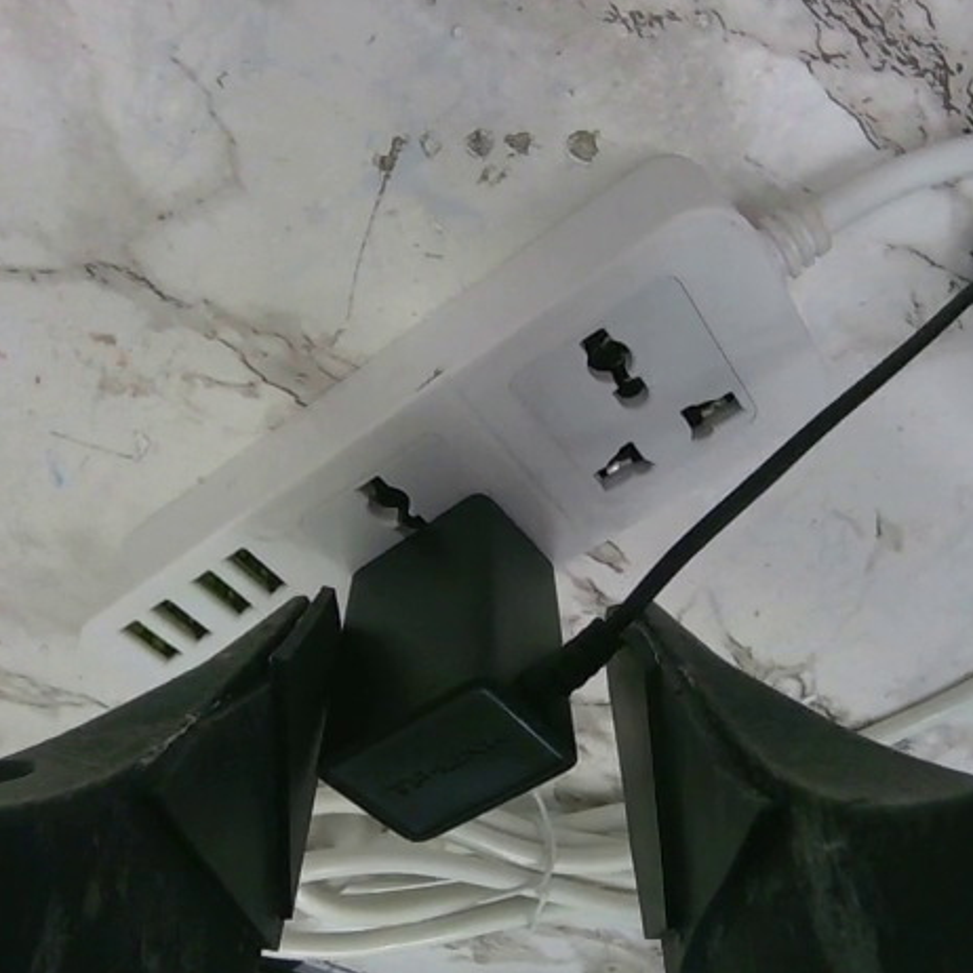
Suppose this photo were printed on window glass so it reads correctly from indoors. Seen from indoors, is the plug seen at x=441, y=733 to the right or left of the white power strip?
Left.
Consider two statements: the plug is to the right of the white power strip, and the plug is to the left of the white power strip. Which statement fails, the first claim or the second claim?
The first claim.
